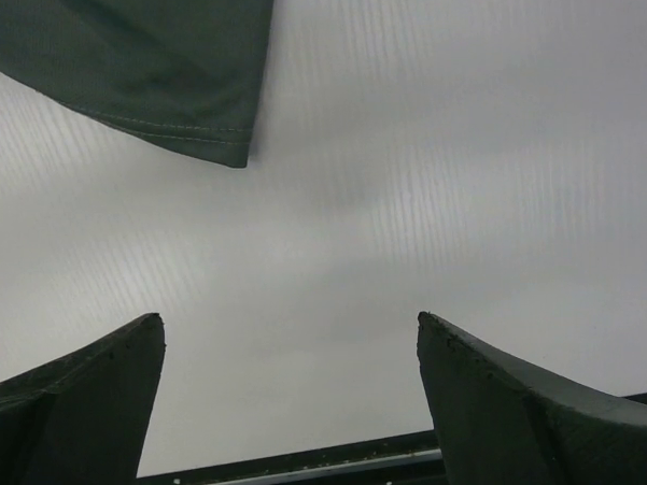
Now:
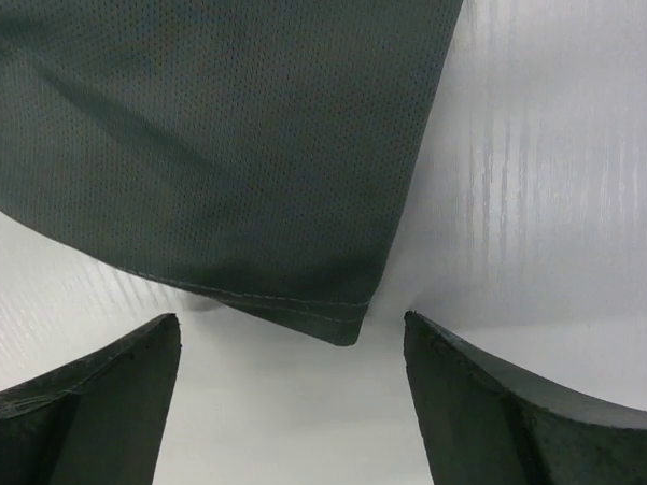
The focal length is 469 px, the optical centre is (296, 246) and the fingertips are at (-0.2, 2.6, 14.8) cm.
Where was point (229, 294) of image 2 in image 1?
[151, 125]
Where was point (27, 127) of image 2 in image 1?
[11, 2]
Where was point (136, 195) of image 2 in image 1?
[85, 49]
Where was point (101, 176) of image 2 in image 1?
[62, 37]
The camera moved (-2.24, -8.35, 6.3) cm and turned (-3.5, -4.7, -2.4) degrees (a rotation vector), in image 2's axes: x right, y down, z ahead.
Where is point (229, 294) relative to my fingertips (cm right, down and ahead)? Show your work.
In image 1: (151, 125)
Lens distortion: small
Without the rotation = (151, 125) rotated by (3.5, 4.7, 2.4) degrees = (196, 92)
Parallax in y = 92 − 294 = -202 px
Pixels from centre = 92 − 246 = -154 px
Depth = (focal length × move down − pixels from centre × move ahead) / parallax = (469 × (-8.35) − (-154) × 6.3) / (-202) = (-3916.15 − (-970.2)) / (-202) = -2945.95 / (-202) = 14.6 cm
Right of the camera = (x − centre x) × depth / focal length = (229 − 296) × 14.6 / 469 = -2.1 cm
Down from the camera = (y − centre y) × depth / focal length = (294 − 246) × 14.6 / 469 = 1.5 cm
Offset = (right, down, depth) − fingertips = (-2.1, 1.5, 14.6) − (-0.2, 2.6, 14.8) = (-1.9, -1.1, -0.2) cm
Between the fingers? maybe
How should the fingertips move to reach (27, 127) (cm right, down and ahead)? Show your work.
In image 1: (11, 2)
Lens distortion: small
Without the rotation = (11, 2) rotated by (3.5, 4.7, 2.4) degrees = (63, -35)
Parallax in y = -35 − 127 = -162 px
Pixels from centre = -35 − 246 = -281 px
Depth = (focal length × move down − pixels from centre × move ahead) / parallax = (469 × (-8.35) − (-281) × 6.3) / (-162) = (-3916.15 − (-1770.3)) / (-162) = -2145.85 / (-162) = 13.2 cm
Right of the camera = (x − centre x) × depth / focal length = (27 − 296) × 13.2 / 469 = -7.6 cm
Down from the camera = (y − centre y) × depth / focal length = (127 − 246) × 13.2 / 469 = -3.3 cm
Offset = (right, down, depth) − fingertips = (-7.6, -3.3, 13.2) − (-0.2, 2.6, 14.8) = (-7.4, -5.9, -1.6) cm
Between the fingers? no
